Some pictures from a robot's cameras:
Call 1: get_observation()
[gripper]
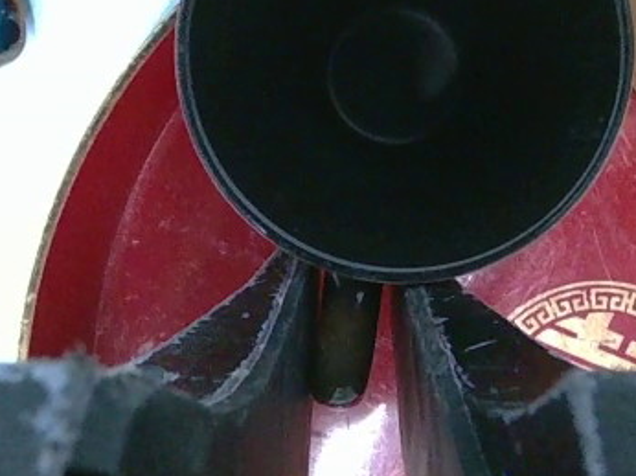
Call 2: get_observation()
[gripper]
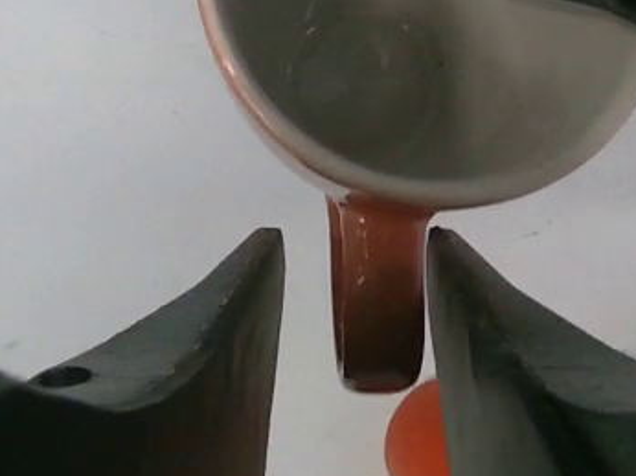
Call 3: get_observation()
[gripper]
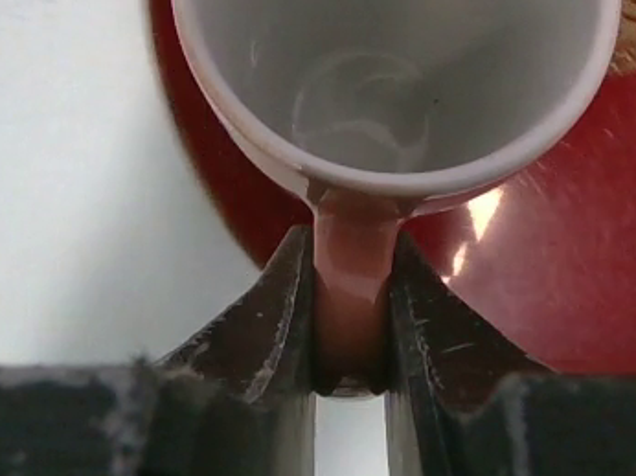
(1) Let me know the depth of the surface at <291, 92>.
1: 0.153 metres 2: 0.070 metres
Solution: 1
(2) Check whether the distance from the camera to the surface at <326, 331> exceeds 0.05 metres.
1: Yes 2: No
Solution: 1
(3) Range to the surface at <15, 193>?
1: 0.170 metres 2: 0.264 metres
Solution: 2
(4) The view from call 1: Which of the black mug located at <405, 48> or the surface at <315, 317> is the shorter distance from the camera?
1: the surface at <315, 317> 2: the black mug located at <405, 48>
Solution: 1
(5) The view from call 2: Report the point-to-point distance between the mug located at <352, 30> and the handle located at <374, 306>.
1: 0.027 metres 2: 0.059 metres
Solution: 2
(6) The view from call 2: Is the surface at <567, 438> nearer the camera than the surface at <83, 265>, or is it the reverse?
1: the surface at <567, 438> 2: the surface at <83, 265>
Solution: 1
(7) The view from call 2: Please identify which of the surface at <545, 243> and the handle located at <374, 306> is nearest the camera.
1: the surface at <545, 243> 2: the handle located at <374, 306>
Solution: 2
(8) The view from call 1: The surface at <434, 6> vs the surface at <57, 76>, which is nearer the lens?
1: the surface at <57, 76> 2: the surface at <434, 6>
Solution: 2
